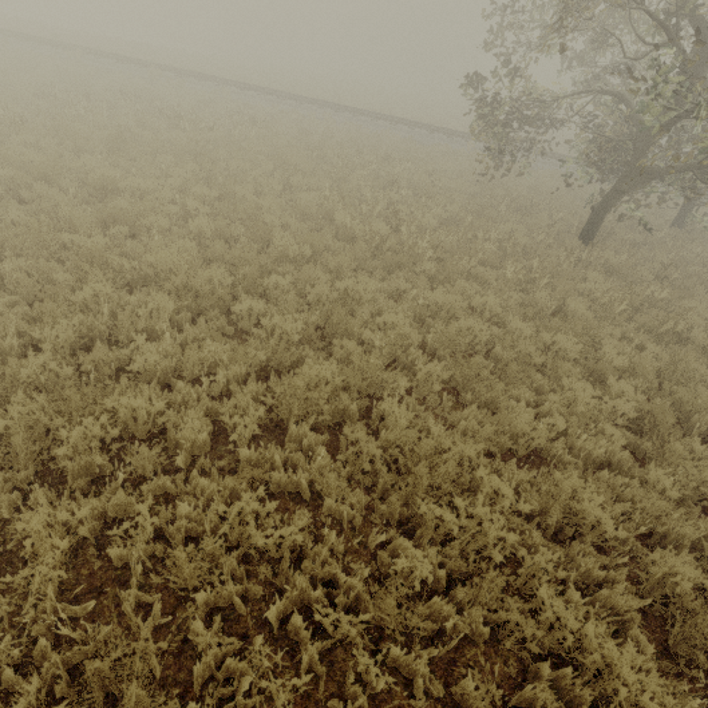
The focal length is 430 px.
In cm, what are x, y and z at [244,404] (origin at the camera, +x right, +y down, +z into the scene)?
(-132, 61, 502)

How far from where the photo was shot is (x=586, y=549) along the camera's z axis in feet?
15.4

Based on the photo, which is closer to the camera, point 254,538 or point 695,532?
point 254,538

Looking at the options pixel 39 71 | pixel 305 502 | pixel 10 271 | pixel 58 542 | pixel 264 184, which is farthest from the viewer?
pixel 39 71

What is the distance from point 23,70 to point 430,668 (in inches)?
1023

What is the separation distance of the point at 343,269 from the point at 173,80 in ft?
69.9

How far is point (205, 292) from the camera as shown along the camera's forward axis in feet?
22.0

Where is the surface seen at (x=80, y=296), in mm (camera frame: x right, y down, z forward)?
(-3827, -803, 5746)

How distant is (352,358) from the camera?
580cm

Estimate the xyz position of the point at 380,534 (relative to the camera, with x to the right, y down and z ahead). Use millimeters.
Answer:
(267, 1895, 4487)

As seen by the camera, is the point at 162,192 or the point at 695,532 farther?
the point at 162,192

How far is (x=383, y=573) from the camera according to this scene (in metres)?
4.16

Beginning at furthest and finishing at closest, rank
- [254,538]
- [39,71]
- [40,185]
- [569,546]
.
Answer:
[39,71]
[40,185]
[569,546]
[254,538]

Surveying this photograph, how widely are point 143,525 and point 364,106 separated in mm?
34195

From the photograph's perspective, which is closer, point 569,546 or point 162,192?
point 569,546

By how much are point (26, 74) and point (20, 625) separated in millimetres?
22952

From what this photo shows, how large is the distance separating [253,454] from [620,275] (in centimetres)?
1142

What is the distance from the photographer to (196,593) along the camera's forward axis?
3.61m

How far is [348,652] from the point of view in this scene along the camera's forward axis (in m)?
3.54

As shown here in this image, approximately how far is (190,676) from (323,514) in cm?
181

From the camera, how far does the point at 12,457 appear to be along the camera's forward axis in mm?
3923

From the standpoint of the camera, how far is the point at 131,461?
410 cm
